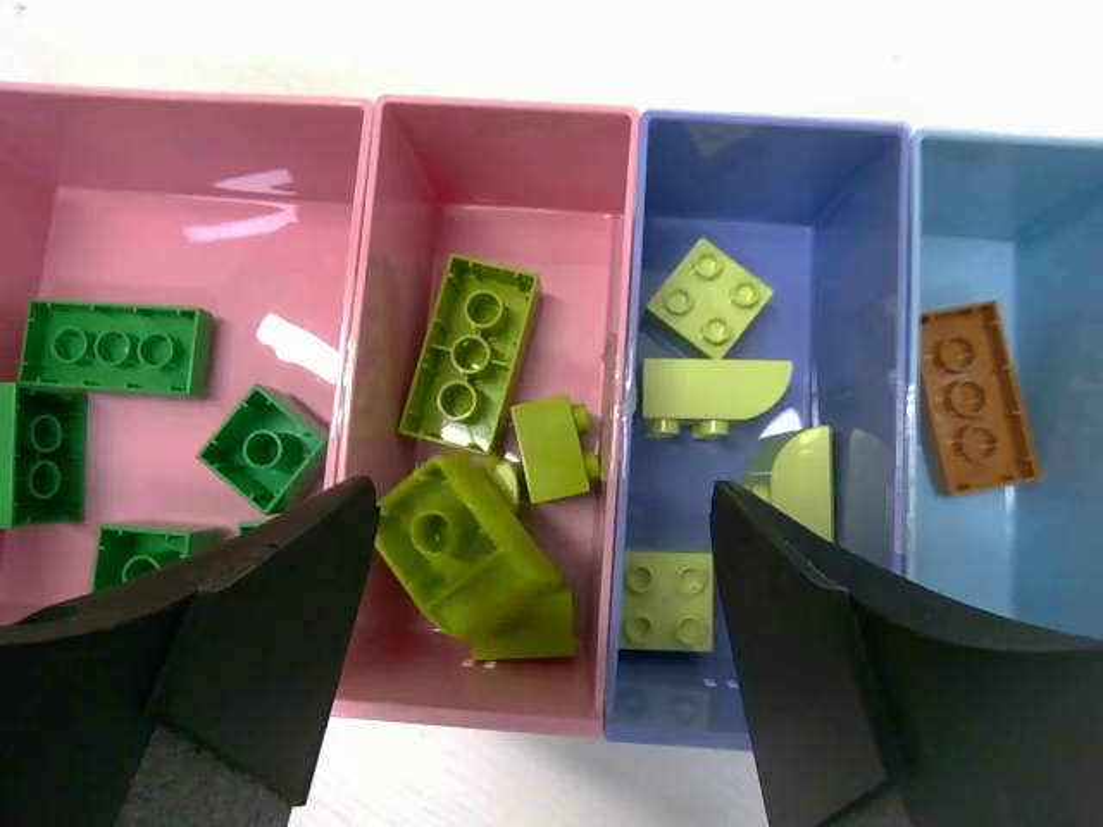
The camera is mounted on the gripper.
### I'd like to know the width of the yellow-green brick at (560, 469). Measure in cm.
Looks like 1.9cm.

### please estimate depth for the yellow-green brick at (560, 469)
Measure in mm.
The yellow-green brick at (560, 469) sits about 212mm away.

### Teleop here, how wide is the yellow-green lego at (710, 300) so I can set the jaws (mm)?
My estimate is 31mm.

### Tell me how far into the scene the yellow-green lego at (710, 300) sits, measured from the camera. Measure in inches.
9.0in, roughly.

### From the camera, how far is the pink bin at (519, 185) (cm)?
It's about 23.4cm away.

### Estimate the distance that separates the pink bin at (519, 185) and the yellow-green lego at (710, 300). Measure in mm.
Around 77mm.

